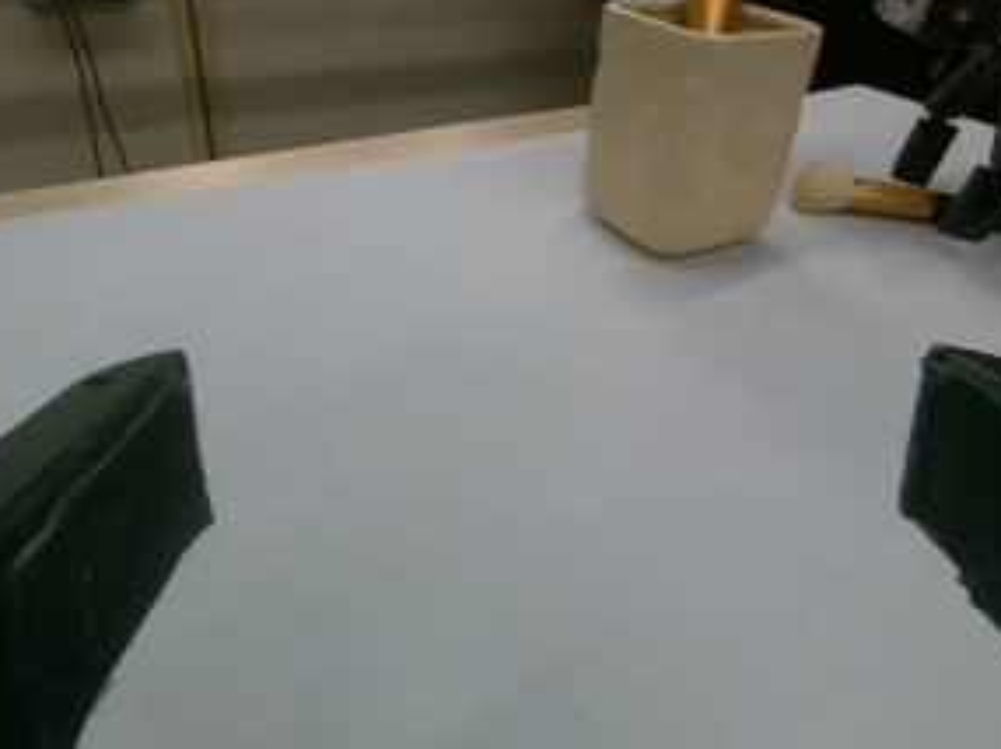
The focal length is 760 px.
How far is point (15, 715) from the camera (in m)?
0.06
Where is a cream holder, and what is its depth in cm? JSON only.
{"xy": [698, 124], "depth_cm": 33.5}
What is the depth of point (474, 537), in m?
0.23
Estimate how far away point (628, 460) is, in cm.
25.7
